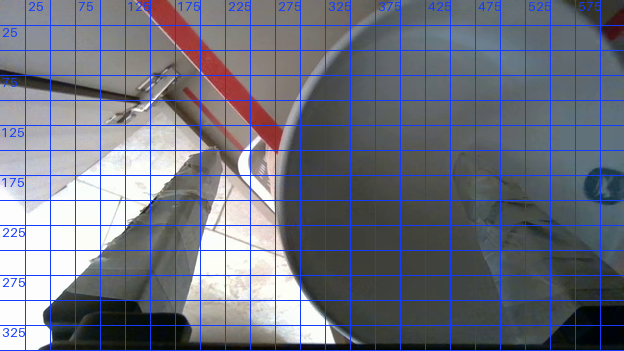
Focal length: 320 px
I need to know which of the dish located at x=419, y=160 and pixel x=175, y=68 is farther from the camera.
Pixel x=175, y=68 is further away.

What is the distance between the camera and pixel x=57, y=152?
It's about 37.5 cm away.

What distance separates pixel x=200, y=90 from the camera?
The depth is 52.5 cm.

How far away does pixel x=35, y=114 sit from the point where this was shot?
About 26.7 cm from the camera.

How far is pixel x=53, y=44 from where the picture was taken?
Approximately 22.2 cm.

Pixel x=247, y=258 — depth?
The depth is 66.3 cm.

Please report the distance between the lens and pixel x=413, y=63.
That's 10.2 cm.

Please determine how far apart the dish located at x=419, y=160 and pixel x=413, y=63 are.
roughly 3.4 cm

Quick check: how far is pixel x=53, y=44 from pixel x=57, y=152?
Roughly 20.5 cm.

